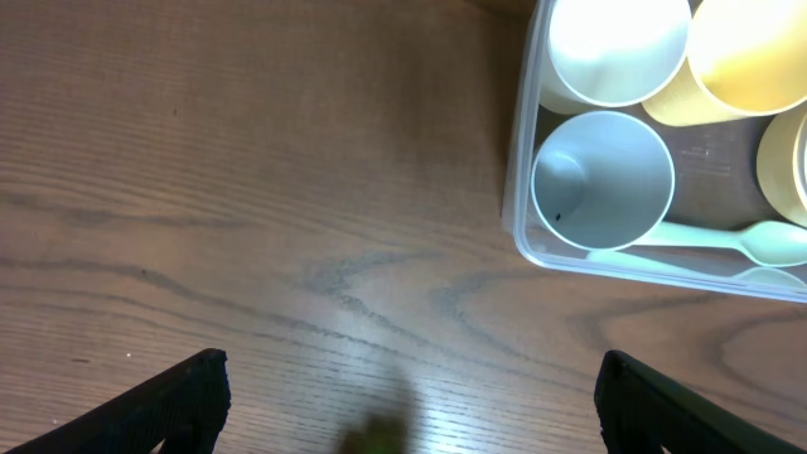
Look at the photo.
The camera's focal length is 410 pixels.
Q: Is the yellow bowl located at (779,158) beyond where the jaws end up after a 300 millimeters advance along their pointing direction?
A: no
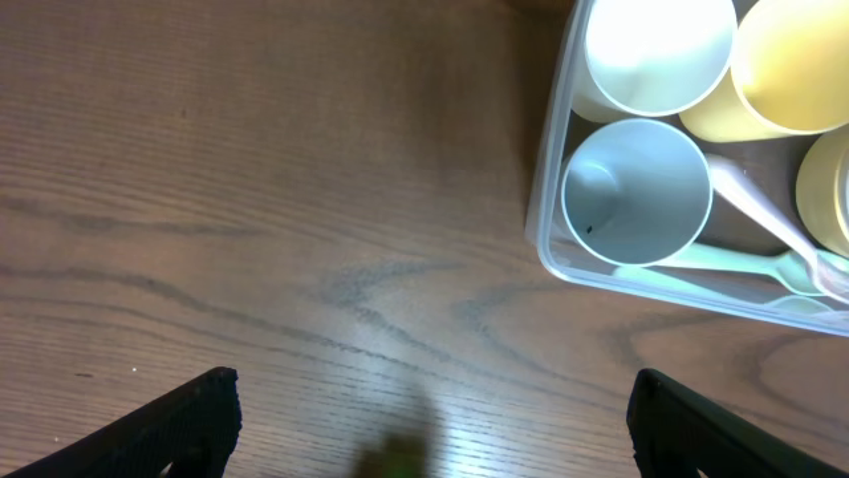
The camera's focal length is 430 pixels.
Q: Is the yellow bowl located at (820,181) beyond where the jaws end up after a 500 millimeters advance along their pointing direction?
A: no
